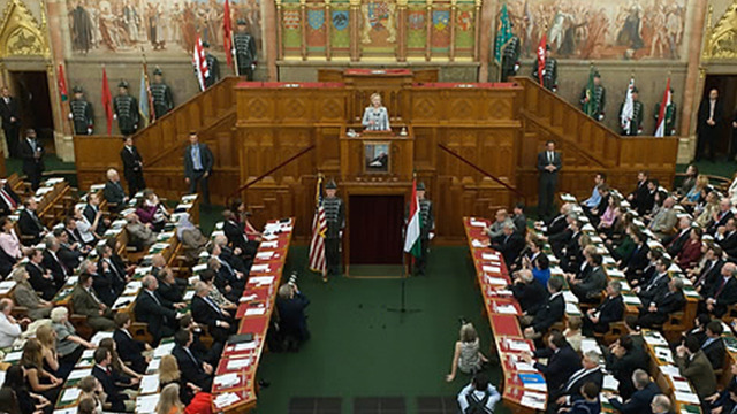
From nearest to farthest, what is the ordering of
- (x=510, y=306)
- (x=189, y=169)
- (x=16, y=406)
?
(x=16, y=406)
(x=510, y=306)
(x=189, y=169)

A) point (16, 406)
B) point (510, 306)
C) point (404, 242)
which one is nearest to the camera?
point (16, 406)

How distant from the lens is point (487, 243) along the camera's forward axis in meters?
15.8

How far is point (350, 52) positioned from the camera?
21500mm

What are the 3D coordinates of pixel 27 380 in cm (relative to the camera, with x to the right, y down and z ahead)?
(-476, 242, 1074)

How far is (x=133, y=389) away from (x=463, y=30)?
14.2 m

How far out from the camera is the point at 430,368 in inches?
510

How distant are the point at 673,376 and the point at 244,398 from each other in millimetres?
5957

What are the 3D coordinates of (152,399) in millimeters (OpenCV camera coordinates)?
(-2882, 2574, 10289)

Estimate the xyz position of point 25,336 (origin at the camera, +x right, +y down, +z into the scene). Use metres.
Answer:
(-5.21, 1.97, 11.73)

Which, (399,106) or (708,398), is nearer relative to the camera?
(708,398)

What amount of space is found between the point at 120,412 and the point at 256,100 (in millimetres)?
8538

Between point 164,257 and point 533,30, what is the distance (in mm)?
12848

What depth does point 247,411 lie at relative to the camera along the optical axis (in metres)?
10.6

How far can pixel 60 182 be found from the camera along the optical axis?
18.6m

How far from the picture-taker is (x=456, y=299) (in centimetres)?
1546

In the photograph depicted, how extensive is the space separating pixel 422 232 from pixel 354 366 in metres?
3.83

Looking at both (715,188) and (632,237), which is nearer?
(632,237)

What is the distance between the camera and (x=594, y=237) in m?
16.2

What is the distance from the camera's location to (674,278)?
13.1 m

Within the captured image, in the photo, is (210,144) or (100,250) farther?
(210,144)

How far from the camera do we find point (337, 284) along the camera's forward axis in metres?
16.1

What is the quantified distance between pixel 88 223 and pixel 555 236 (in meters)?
9.90
